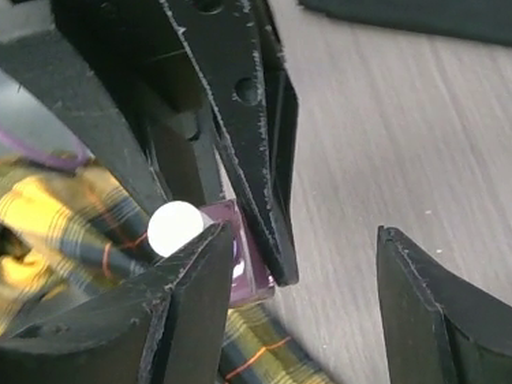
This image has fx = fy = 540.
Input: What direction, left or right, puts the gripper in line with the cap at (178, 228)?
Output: For the cap at (178, 228), it's left.
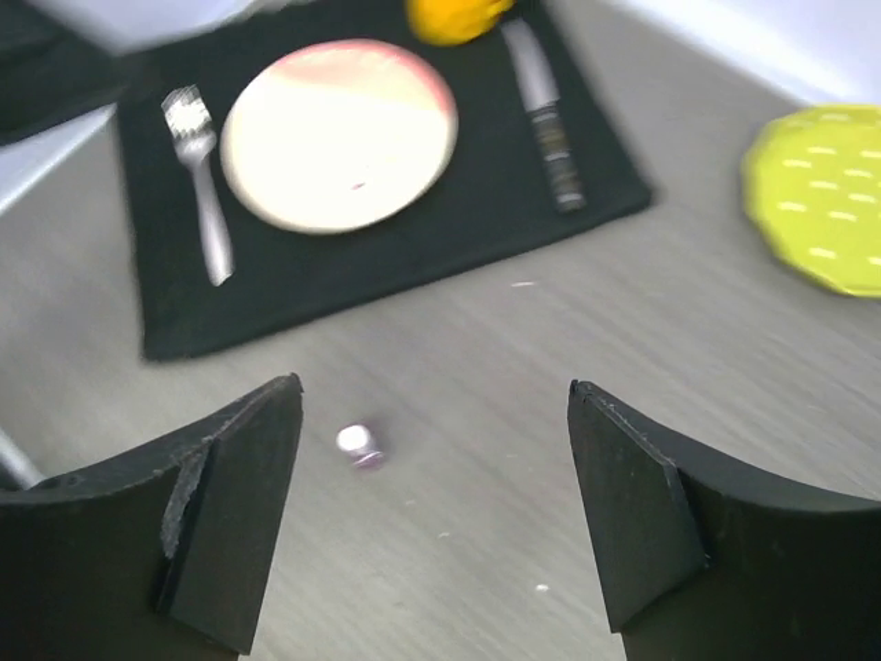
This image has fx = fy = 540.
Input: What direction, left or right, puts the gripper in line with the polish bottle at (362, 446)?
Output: For the polish bottle at (362, 446), it's left.
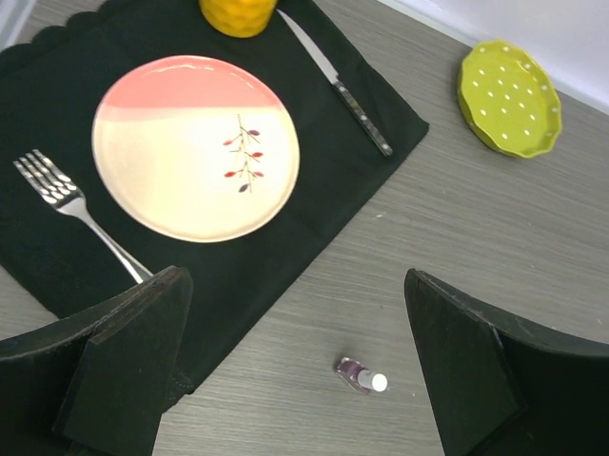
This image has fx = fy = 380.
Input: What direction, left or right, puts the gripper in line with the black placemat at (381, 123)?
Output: For the black placemat at (381, 123), it's right.
